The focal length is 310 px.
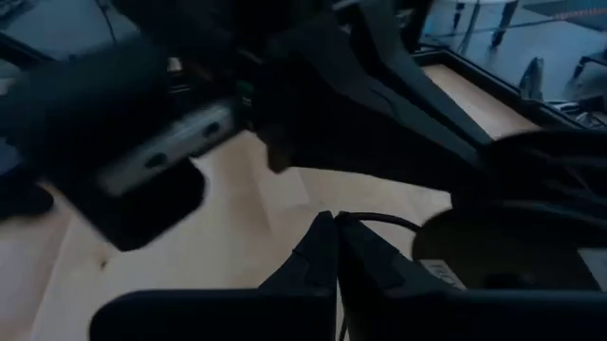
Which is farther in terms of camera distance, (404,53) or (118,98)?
(404,53)

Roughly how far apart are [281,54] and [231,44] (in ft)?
0.070

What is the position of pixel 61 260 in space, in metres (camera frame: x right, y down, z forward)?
(-0.197, 0.071, 0.247)

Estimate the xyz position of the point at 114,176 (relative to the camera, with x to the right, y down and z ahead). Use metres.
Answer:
(-0.054, 0.001, 0.087)

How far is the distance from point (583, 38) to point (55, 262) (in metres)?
3.491

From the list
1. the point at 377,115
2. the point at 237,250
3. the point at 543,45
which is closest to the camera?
the point at 377,115

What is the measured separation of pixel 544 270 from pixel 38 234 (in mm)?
351

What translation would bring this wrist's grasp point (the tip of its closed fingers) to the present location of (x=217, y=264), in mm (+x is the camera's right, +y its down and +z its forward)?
(-79, 54, 132)

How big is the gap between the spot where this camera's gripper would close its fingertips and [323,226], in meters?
0.020

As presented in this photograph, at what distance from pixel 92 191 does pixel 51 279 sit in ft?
0.715

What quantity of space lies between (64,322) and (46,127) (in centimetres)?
20.7

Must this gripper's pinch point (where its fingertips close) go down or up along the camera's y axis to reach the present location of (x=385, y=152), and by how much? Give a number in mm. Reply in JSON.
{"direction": "up", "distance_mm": 25}

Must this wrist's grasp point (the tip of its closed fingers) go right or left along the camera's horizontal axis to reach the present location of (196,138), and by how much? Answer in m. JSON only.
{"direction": "left", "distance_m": 0.046}

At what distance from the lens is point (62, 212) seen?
0.285 metres

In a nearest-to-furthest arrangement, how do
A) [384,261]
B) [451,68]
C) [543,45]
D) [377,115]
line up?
[384,261]
[377,115]
[451,68]
[543,45]

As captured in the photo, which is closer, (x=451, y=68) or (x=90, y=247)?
(x=90, y=247)

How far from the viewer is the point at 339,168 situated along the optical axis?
12.2cm

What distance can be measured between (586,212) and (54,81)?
0.134 metres

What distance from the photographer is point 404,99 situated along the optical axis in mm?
102

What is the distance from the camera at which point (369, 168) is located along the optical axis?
11.5 centimetres

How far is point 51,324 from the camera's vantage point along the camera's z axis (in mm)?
210

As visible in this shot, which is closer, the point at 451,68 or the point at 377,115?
the point at 377,115

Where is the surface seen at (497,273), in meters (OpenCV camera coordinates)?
(0.054, 0.029, 0.086)

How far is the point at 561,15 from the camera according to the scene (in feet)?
9.171

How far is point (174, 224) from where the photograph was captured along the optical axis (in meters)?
0.114

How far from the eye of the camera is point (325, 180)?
30.9cm

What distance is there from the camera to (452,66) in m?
0.483
